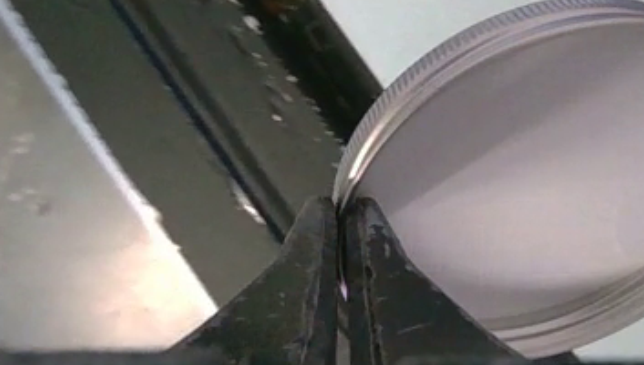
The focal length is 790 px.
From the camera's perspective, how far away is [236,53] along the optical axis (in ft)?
1.23

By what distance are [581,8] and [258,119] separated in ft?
0.86

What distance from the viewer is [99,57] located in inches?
16.10

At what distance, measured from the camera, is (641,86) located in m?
0.14

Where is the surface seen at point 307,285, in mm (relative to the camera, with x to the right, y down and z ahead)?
(-2, 13, 99)

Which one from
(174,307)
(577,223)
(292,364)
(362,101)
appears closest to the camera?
(292,364)

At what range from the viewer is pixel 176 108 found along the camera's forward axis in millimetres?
396

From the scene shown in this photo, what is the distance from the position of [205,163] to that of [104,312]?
0.421 feet

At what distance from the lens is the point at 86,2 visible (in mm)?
402

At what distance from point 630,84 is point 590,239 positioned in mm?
37

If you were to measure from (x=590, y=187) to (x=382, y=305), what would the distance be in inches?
3.16

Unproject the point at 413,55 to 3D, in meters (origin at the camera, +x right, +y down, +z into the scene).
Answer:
(0.040, -0.055, 0.336)

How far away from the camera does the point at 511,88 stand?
5.38 inches

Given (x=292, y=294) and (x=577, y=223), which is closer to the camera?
(x=292, y=294)

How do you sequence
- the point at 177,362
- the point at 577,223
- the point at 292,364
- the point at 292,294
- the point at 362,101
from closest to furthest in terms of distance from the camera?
1. the point at 177,362
2. the point at 292,364
3. the point at 292,294
4. the point at 577,223
5. the point at 362,101

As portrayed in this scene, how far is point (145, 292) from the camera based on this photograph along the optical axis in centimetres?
44.7

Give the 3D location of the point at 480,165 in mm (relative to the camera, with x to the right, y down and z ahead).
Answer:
(30, -3, 147)

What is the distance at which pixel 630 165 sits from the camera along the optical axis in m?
0.15

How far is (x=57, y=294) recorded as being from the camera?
482 mm

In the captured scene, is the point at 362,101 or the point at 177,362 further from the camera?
the point at 362,101

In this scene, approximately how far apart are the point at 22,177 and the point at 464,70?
39.1cm

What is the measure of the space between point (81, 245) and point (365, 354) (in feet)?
1.33

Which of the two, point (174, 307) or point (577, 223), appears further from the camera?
point (174, 307)
